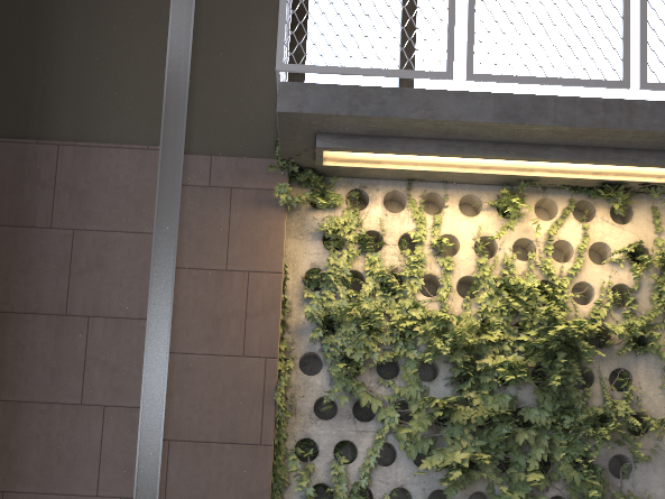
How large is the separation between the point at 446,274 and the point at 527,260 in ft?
1.94

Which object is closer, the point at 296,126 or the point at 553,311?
the point at 296,126

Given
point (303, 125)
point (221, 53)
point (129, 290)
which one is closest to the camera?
point (303, 125)

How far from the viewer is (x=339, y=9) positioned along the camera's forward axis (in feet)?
20.8

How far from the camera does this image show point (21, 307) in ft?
18.2

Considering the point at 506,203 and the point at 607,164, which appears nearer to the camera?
the point at 607,164

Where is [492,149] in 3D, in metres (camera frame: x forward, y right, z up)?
(5.34, 0.85, 0.52)

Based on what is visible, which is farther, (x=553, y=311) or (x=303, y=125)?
(x=553, y=311)

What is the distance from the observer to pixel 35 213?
5670mm

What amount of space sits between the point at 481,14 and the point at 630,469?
116 inches

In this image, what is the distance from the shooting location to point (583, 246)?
5.96 m

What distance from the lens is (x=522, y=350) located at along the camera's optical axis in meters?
5.75

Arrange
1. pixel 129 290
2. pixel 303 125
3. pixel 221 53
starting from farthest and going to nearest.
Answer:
pixel 221 53
pixel 129 290
pixel 303 125

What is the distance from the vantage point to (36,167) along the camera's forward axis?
5.73 m

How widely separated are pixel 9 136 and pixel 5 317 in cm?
108

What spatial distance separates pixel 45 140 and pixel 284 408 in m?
2.09

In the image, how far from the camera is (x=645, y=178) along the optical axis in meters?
5.74

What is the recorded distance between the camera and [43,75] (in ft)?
19.3

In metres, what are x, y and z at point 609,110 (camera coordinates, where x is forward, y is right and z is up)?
(5.12, 1.40, 0.70)

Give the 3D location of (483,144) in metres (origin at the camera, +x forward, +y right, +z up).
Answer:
(5.35, 0.81, 0.55)

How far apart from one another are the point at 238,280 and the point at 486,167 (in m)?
1.57

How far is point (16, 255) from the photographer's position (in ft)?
18.4

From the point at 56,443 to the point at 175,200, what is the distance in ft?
10.8
